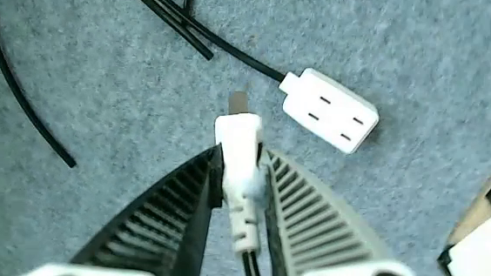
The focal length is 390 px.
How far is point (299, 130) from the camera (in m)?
0.247
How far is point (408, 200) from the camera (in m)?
0.250
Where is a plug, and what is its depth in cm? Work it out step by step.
Location: (320, 104)
Edge pixels: (283, 80), (367, 134)
Apparent size = sqrt((367 - 283)**2 + (134 - 80)**2) = 100 px
True size ~ 5.6 cm
Depth = focal length * true size / apparent size = 390 * 5.6 / 100 = 21.8 cm
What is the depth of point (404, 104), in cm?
23.1
